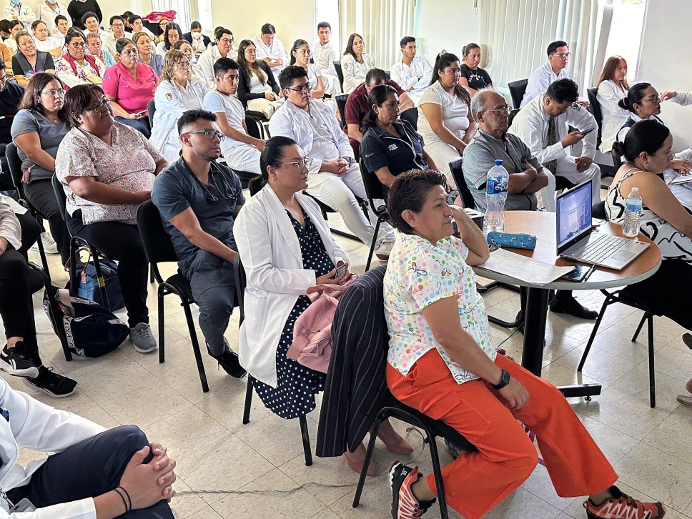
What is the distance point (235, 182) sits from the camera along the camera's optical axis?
125 inches

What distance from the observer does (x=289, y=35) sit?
39.9 ft

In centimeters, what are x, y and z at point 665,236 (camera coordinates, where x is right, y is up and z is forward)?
(132, 10, 260)

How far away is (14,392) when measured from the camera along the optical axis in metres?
1.61

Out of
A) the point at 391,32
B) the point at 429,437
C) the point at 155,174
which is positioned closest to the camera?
the point at 429,437

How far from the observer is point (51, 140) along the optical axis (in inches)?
148

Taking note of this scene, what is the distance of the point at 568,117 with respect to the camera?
4.35m

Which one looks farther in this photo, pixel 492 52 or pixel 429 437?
pixel 492 52

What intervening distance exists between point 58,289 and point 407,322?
2031mm

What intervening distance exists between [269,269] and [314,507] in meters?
0.86

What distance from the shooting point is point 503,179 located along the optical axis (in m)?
3.05

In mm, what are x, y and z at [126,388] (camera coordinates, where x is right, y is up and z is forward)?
(-992, -583, 2872)

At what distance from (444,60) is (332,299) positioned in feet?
11.4

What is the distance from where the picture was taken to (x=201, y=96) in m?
5.40

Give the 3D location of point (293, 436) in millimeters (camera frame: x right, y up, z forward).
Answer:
(-209, -707, 2523)

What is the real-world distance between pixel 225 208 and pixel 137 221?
1.34 feet

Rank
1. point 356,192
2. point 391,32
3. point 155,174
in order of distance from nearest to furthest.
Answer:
point 155,174
point 356,192
point 391,32

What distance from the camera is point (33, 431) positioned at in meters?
1.57

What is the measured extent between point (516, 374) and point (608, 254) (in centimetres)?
72

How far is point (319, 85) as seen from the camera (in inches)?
323

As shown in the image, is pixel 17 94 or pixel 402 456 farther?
pixel 17 94

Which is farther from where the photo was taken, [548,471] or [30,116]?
[30,116]

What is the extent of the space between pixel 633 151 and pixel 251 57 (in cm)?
551
